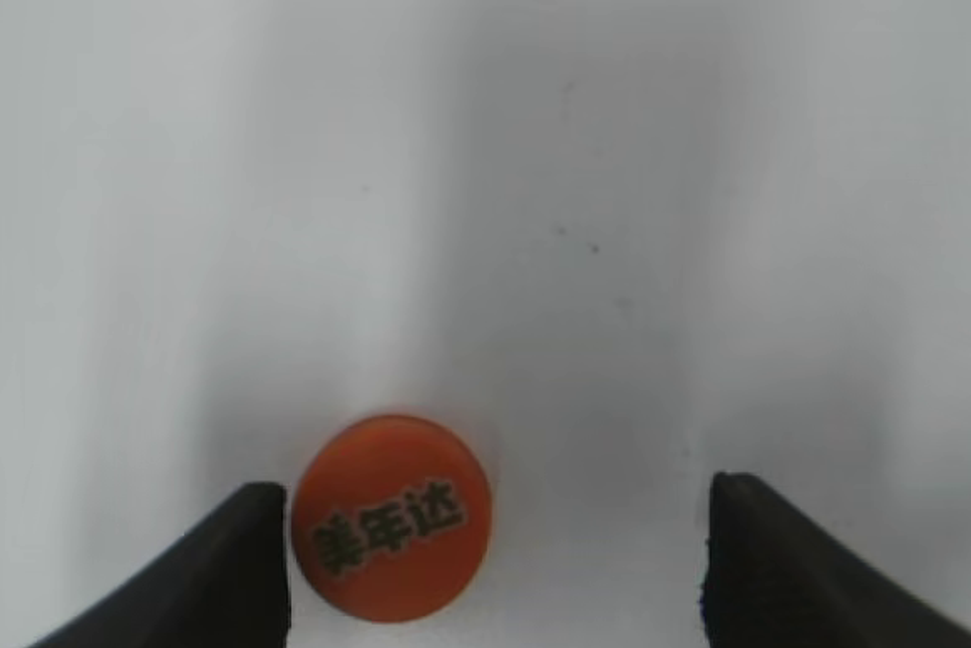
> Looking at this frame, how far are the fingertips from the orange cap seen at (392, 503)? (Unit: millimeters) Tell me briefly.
About 20 millimetres straight-line.
